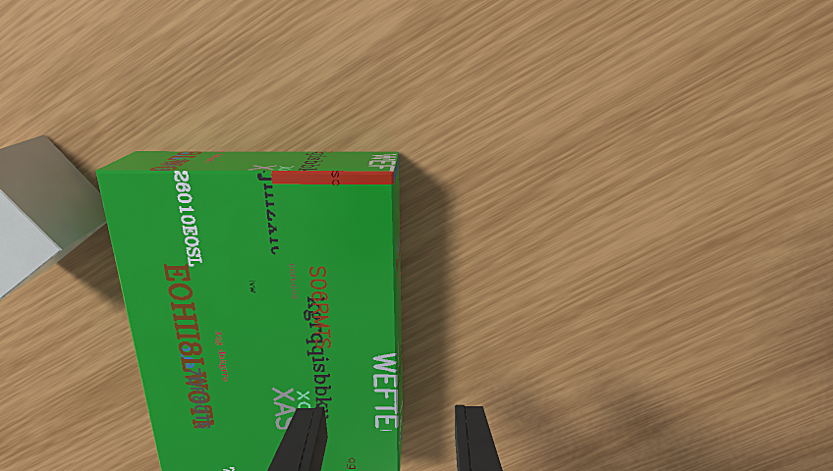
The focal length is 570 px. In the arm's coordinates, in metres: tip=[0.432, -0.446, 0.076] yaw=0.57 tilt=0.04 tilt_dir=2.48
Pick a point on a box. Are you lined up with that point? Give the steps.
Box: at (262, 300)
Where the gripper would land: (404, 284)
Gap right in the picture ≈ -0.044 m
Gap up in the picture ≈ 0.008 m (measured parallel to the ground, though from here the point appears below the landing spot)
Picture right, in the arm's axes = (cos(yaw), sin(yaw)) = (cos(0.57), sin(0.57)) = (0.842, 0.540)
Picture up, in the arm's axes = (-sin(yaw), cos(yaw)) = (-0.540, 0.842)
Move = gap right × picture right + gap up × picture up = -0.044 × (0.842, 0.540) + 0.008 × (-0.540, 0.842) = (-0.041, -0.017) m
Goal = tip + move = (0.432, -0.446) + (-0.041, -0.017) = (0.391, -0.463) m
Distance to move = √((-0.041)² + (-0.017)²) = 0.044 m
Lined up (within 0.02 m)? 0.044 ≥ 0.02, so no
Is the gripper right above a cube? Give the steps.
Cube: at (41, 210)
Where the gripper would land: (404, 284)
Gap right in the picture ≈ -0.106 m
Gap up in the picture ≈ 0.040 m
Picture right, in the arm's axes = (cos(yaw), sin(yaw)) = (cos(0.57), sin(0.57)) = (0.842, 0.540)
Picture up, in the arm's axes = (-sin(yaw), cos(yaw)) = (-0.540, 0.842)
Move = gap right × picture right + gap up × picture up = -0.106 × (0.842, 0.540) + 0.040 × (-0.540, 0.842) = (-0.111, -0.024) m
Goal = tip + move = (0.432, -0.446) + (-0.111, -0.024) = (0.321, -0.470) m
Distance to move = √((-0.111)² + (-0.024)²) = 0.114 m
Lined up (within 0.02 m)? 0.114 ≥ 0.02, so no
